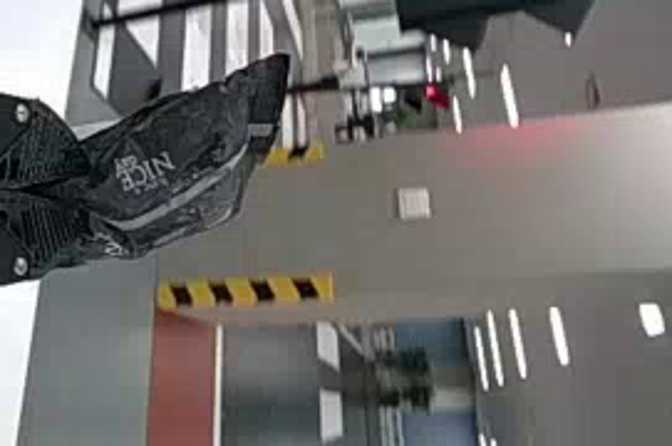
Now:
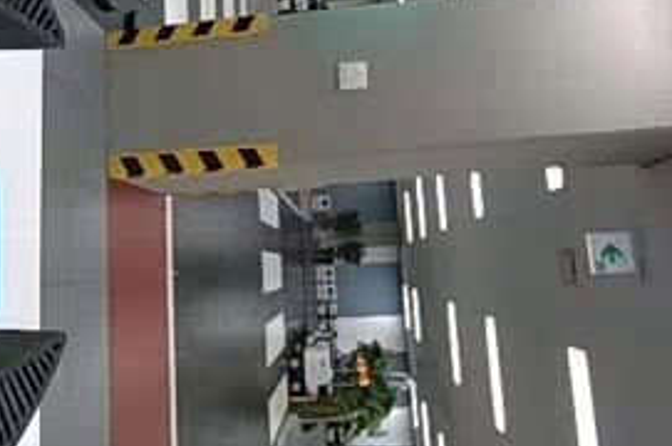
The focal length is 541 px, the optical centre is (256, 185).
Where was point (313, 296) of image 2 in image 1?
[377, 445]
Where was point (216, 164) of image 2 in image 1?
[268, 294]
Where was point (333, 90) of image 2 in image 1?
[393, 219]
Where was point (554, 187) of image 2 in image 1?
[653, 330]
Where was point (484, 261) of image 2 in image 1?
[576, 414]
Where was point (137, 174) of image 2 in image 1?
[186, 303]
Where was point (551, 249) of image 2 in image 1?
[659, 403]
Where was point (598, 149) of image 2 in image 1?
out of view
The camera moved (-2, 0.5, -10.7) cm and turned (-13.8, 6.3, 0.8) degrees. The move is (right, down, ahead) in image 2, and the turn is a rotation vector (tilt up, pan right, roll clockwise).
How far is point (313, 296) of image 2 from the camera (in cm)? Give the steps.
Match in image 1: (377, 445)
Lens distortion: small
Without the rotation = (377, 445) rotated by (13.8, -6.3, -0.8) degrees = (311, 294)
Disparity in x = 311 − 313 = -2 px, too small to triangulate
Depth ≈ 1036.7 cm
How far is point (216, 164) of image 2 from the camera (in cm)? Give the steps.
Match in image 1: (268, 294)
Lens distortion: small
Without the rotation = (268, 294) rotated by (13.8, -6.3, -0.8) degrees = (209, 163)
Disparity in x = 209 − 216 = -7 px, too small to triangulate
Depth ≈ 246.0 cm
